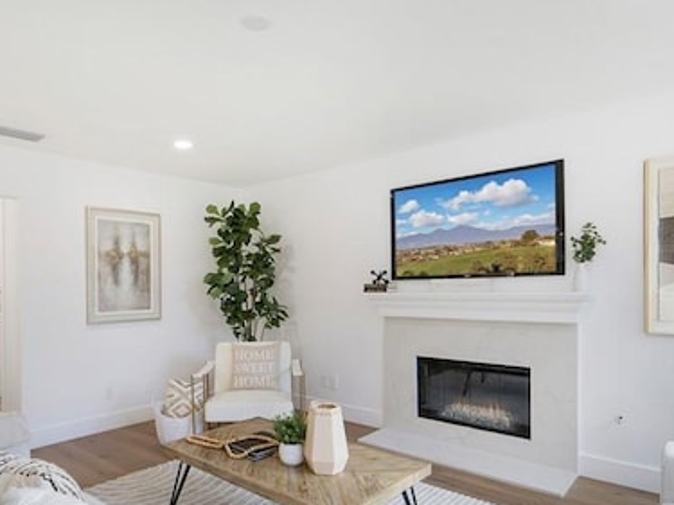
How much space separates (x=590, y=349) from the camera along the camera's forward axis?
3.37 m

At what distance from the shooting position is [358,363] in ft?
14.8

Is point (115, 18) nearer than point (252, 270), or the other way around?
point (115, 18)

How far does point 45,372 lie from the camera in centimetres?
371

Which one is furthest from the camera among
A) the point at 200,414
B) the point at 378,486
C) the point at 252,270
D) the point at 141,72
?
the point at 252,270

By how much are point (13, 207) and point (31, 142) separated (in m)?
0.60

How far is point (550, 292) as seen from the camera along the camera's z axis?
3.50 meters

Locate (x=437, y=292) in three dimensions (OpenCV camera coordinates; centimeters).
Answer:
(78, 33, 397)

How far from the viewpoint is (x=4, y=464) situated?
126 cm

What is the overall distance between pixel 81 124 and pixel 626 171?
11.7ft

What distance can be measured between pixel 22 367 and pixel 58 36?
2.69 meters

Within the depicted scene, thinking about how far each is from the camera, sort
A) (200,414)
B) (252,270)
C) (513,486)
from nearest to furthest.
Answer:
(513,486) → (200,414) → (252,270)

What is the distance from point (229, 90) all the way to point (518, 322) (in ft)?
8.28

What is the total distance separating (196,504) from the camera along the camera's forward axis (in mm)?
2696

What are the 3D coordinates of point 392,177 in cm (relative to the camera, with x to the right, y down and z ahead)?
(45, -64, 433)

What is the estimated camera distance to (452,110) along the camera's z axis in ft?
10.9

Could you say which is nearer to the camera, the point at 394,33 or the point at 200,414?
the point at 394,33

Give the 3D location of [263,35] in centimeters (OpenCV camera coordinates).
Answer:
(-34, -96, 221)

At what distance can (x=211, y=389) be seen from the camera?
13.8ft

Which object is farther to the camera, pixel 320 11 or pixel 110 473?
pixel 110 473

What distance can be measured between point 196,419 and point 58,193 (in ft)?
7.26

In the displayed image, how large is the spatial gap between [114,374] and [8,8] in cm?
317

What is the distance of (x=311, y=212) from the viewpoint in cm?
487
